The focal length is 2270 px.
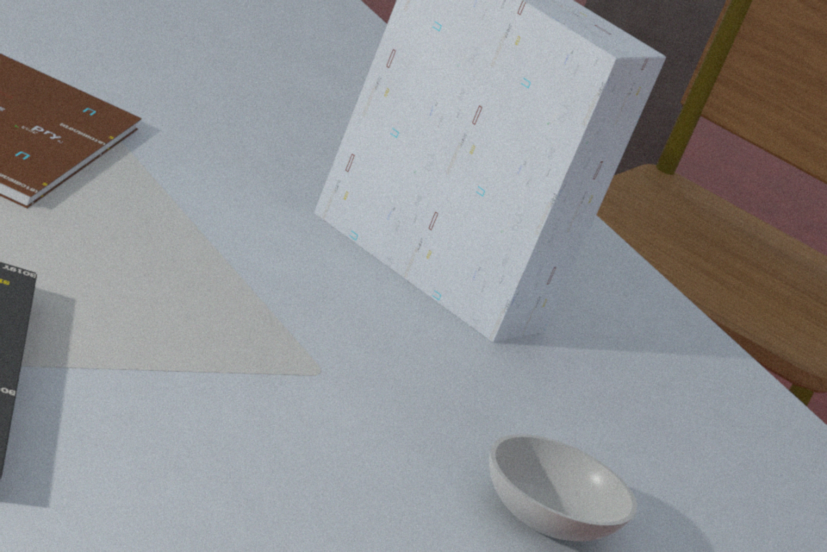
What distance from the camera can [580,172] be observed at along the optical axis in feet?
4.779

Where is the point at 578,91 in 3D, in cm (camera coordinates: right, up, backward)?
(10.4, 11.6, -143.2)

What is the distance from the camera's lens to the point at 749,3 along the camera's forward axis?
10.055 ft

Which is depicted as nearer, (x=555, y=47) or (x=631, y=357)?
(x=555, y=47)

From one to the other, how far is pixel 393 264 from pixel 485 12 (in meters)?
0.186

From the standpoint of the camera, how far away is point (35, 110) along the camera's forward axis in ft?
5.024

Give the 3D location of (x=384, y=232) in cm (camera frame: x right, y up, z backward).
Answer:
(-2.0, 3.0, -153.9)

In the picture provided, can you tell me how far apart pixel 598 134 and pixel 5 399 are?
461 millimetres

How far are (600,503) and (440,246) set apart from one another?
263mm

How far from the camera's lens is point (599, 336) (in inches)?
61.77

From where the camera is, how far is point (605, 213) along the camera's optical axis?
2923 mm

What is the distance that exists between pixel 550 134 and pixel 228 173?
256 mm

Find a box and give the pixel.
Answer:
(488, 151)

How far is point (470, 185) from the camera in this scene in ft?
4.891

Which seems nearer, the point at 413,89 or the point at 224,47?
the point at 413,89

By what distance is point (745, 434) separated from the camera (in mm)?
1513

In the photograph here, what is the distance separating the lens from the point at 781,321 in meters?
2.810

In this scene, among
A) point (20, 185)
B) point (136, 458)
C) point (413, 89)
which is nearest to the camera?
point (136, 458)
